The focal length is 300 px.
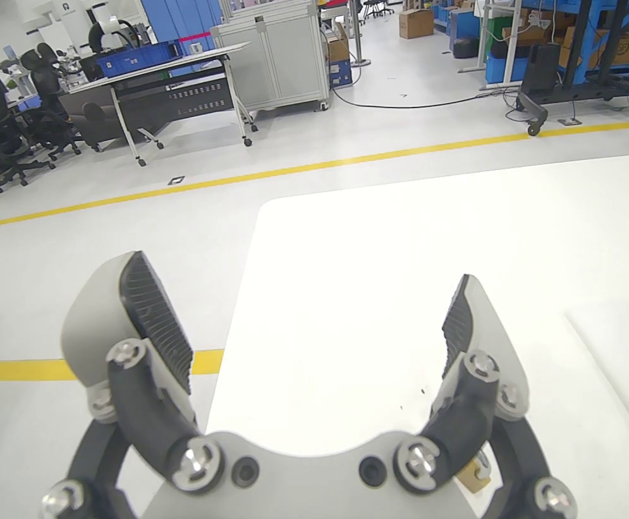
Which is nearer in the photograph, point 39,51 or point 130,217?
point 130,217

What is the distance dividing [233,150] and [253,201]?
0.90 metres

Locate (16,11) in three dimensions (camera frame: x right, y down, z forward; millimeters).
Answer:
(-5405, -4483, 4895)

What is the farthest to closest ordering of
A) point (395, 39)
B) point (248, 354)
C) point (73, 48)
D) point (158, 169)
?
point (395, 39) > point (73, 48) > point (158, 169) > point (248, 354)

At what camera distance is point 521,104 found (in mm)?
2215

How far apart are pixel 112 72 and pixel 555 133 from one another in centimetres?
323.3

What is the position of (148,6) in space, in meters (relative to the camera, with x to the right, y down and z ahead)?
(-2.702, -4.101, 4.690)

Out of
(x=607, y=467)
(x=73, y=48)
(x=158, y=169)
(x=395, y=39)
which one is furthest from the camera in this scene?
(x=395, y=39)

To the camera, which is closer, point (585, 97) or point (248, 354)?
point (248, 354)

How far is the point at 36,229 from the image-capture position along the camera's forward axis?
2.25 meters

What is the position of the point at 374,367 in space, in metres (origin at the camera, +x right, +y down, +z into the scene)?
(0.060, 0.109, 0.301)

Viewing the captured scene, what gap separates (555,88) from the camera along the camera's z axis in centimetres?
207.1

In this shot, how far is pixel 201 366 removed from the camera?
112.4 cm

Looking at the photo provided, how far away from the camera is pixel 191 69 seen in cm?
244.8

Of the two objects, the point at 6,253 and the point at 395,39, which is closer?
the point at 6,253

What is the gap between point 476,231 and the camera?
408 mm

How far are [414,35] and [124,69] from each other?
482.6 centimetres

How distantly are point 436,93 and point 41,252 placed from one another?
3.43 metres

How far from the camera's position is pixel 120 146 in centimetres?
325.4

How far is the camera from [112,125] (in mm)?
3013

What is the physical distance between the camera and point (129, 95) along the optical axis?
250.3cm

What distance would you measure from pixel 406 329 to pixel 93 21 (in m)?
3.99

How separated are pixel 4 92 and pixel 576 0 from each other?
18.203 ft
